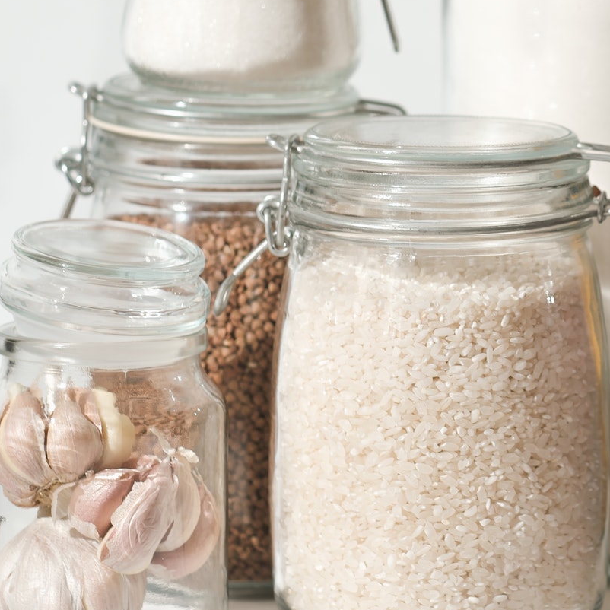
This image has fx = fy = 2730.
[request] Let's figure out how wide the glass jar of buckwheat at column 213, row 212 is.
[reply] Approx. 11.5 cm.
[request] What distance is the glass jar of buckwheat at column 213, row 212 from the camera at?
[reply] Approx. 90.7 cm.
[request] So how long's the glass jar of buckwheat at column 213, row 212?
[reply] Approx. 16.8 cm.
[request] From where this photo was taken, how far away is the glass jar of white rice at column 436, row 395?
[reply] Approx. 81.0 cm.
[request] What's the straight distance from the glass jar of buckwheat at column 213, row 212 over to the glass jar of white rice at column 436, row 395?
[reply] Approx. 13.7 cm.
